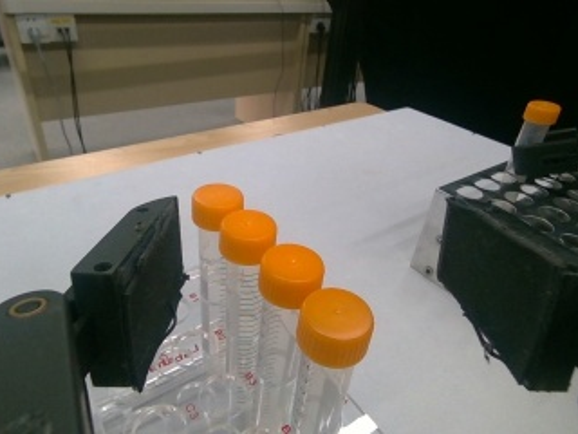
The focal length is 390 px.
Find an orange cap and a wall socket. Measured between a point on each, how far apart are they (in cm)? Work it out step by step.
Orange cap: at (336, 320), depth ≈ 10.7 cm
Wall socket: at (44, 24), depth ≈ 127.8 cm
Offset in the image plane ≈ 100.9 cm
Depth offset = 127.8 - 10.7 = 117.1 cm
Total distance = √(offset in the image plane² + depth offset²) = √(100.9² + 117.1²) = 154.6 cm
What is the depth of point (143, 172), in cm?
42.2
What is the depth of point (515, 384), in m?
0.233
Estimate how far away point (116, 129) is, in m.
2.252
